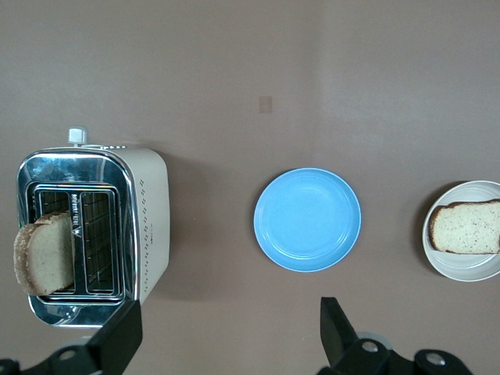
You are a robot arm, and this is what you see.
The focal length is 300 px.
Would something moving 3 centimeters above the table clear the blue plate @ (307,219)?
yes

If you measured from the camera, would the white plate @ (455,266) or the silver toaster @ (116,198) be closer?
silver toaster

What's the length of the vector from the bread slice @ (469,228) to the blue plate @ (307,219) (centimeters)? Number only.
31

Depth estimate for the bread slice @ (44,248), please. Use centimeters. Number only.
37

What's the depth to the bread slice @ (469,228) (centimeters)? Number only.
57

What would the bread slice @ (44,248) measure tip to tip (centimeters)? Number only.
10

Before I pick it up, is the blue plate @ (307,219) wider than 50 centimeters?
no

